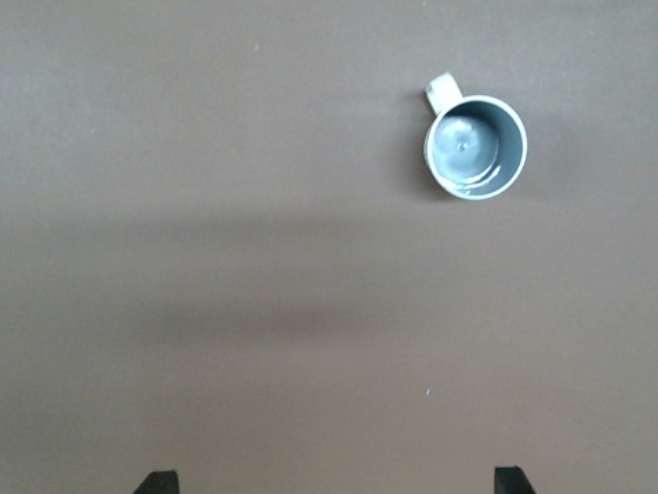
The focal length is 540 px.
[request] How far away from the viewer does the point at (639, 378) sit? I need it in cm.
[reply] roughly 54.4 centimetres
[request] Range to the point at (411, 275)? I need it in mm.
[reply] roughly 552 millimetres
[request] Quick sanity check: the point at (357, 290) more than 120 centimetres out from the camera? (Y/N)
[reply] N
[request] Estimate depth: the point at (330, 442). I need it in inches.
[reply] roughly 23.7 inches
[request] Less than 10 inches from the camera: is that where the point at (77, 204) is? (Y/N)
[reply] N
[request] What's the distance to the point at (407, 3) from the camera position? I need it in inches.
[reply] roughly 19.7 inches
